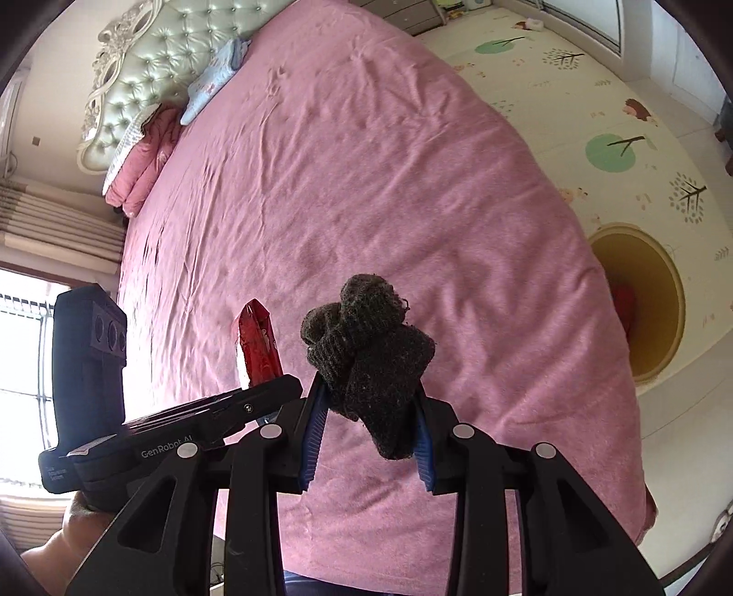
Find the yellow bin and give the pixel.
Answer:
[659, 298]

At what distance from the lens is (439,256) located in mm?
269

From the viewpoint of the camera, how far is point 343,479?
275 mm

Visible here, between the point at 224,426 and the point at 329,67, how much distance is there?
662 mm

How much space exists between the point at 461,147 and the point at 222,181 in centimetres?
54.6

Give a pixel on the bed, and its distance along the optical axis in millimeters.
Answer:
(366, 183), 331 millimeters

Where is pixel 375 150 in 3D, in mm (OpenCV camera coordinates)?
(14, -209, 332)

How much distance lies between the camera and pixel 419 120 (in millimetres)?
306

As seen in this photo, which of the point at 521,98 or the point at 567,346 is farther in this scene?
the point at 521,98

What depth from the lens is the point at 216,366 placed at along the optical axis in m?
0.45

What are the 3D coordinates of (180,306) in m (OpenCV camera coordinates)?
(-0.450, -0.006, 0.582)

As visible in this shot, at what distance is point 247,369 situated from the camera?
171 millimetres

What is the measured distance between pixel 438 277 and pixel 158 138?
1.70 m

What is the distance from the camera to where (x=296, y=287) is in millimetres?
363

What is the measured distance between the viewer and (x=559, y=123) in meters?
0.63

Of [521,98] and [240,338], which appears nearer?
[240,338]

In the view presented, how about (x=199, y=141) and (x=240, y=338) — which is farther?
(x=199, y=141)

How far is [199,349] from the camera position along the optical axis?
0.50 meters

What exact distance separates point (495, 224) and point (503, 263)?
42 mm
